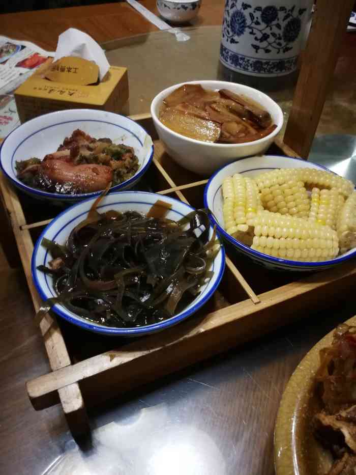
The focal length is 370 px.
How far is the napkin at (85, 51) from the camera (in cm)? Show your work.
Endpoints: (57, 41), (110, 65)
True size: about 8.0 cm
Size in pixels = sqrt((110 - 57)^2 + (65 - 41)^2) = 58 px
Distance = focal length * true size / size in pixels = 370 * 8.0 / 58 = 51.0 cm
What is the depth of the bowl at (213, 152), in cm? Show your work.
Endpoints: (152, 122), (283, 122)
True size: about 15.7 cm
Size in pixels = 283 - 152 = 131 px
Distance = focal length * true size / size in pixels = 370 * 15.7 / 131 = 44.3 cm
